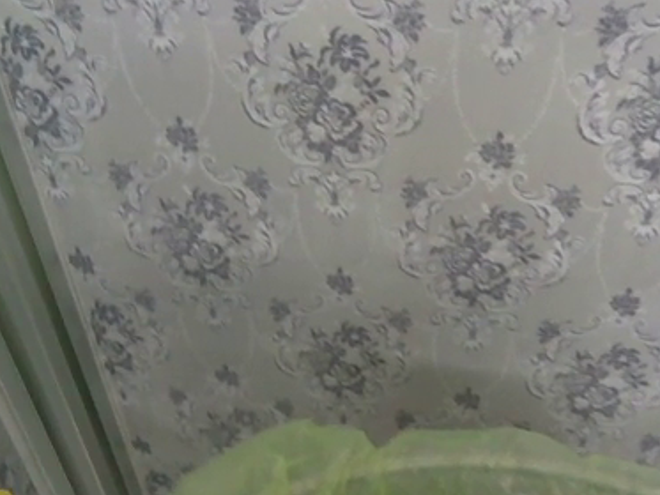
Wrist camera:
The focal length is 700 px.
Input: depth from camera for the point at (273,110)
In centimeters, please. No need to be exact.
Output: About 25 centimeters.
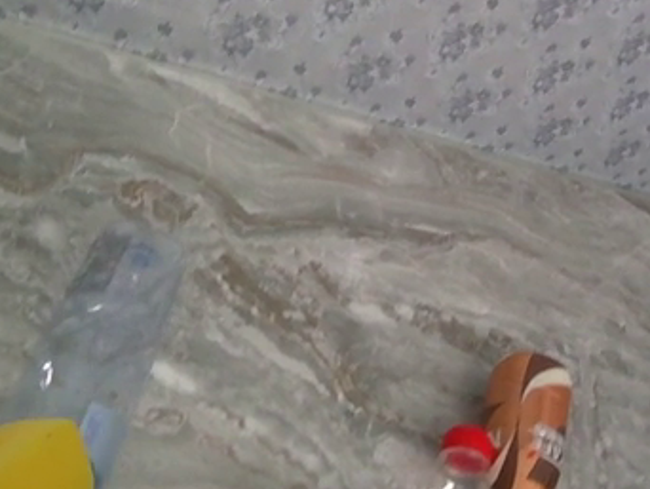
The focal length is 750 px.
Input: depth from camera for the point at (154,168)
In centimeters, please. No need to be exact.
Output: About 53 centimeters.
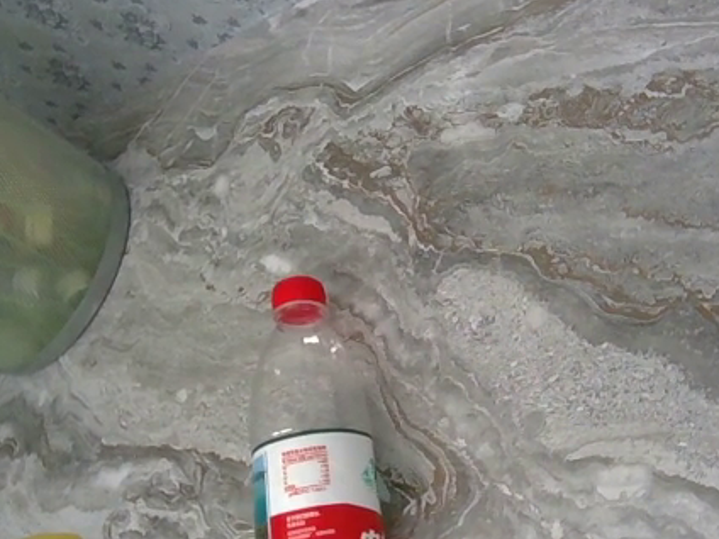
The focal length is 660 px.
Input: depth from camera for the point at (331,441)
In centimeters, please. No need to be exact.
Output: About 32 centimeters.
